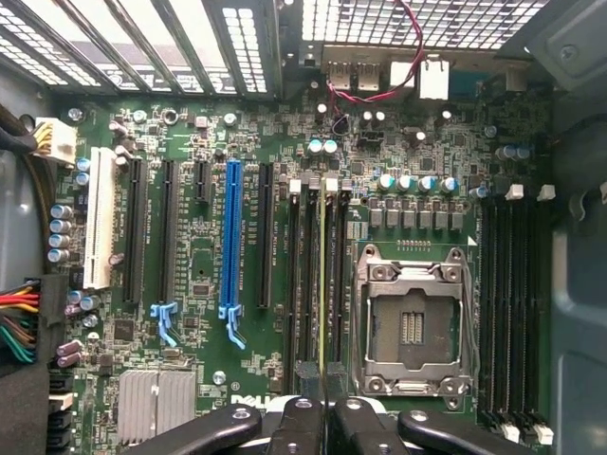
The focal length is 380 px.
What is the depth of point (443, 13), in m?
0.178
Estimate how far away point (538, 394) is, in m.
0.235
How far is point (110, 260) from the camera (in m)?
0.230
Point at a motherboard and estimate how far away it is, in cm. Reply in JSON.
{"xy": [241, 244], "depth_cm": 23.9}
